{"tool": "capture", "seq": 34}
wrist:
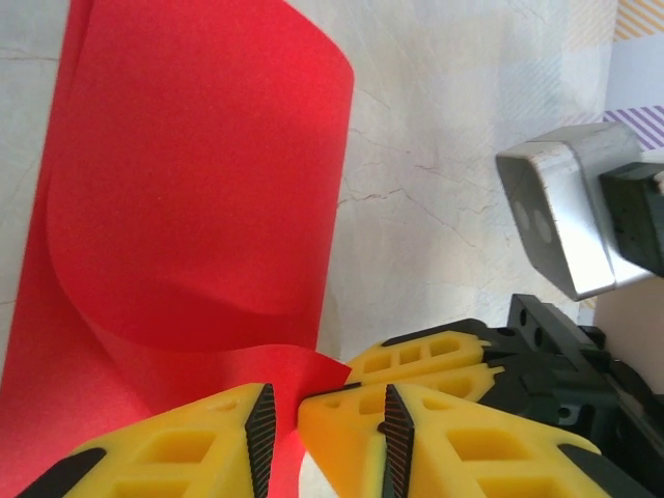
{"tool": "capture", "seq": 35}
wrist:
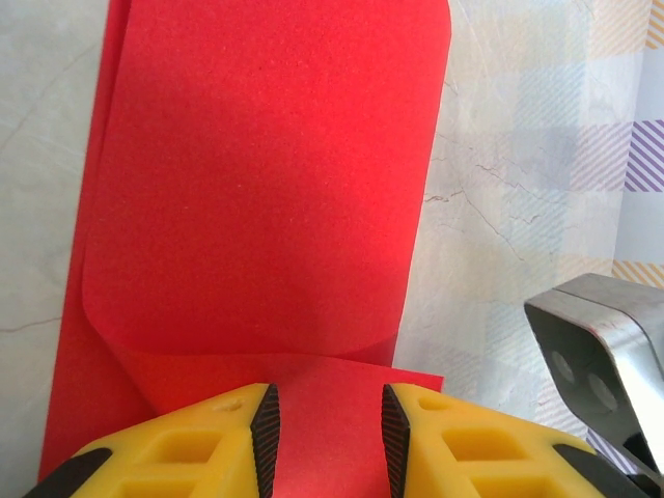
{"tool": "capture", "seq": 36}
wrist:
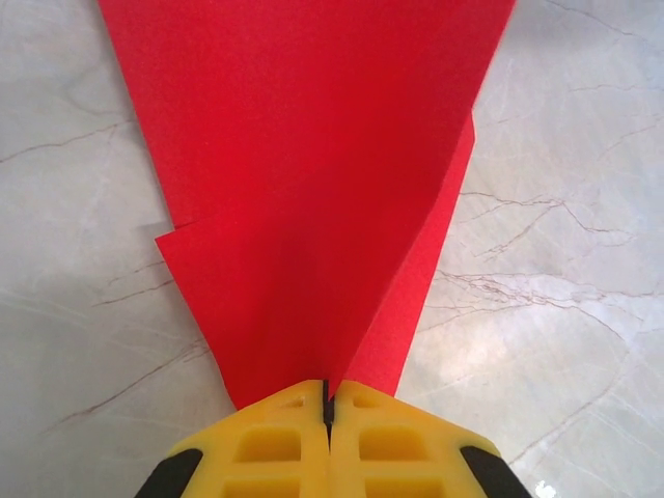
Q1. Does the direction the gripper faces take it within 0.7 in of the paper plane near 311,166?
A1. Nope.

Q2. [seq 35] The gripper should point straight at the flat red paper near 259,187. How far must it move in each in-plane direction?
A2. 0.6 in left and 1.8 in up should do it.

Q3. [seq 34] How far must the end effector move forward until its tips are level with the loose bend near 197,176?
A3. 1.8 in more.

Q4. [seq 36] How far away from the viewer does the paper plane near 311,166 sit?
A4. About 4.0 in.

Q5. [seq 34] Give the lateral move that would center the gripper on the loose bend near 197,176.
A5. 1.5 in left, roughly.

